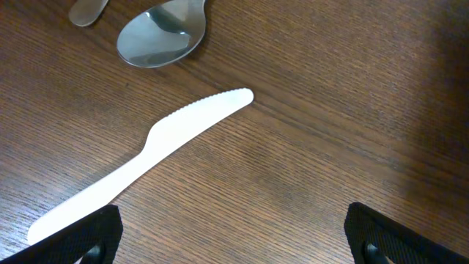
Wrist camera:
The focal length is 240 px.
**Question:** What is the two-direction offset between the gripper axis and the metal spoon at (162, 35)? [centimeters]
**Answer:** Aligning the claw with the metal spoon at (162, 35) in the gripper frame takes 4.6 centimeters left and 6.1 centimeters up.

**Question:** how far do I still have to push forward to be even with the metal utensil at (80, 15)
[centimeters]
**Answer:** 11.7 centimeters or so.

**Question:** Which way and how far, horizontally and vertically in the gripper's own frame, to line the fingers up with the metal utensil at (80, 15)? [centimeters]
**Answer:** It's 11.0 centimeters left and 7.4 centimeters up in the gripper's frame.

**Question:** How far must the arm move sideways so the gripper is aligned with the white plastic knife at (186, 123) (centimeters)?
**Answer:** That's 3.2 centimeters left.

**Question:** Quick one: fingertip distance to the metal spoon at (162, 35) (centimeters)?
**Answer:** Around 11.9 centimeters to the metal spoon at (162, 35).

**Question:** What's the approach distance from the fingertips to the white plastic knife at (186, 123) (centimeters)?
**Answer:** Close to 7.6 centimeters.

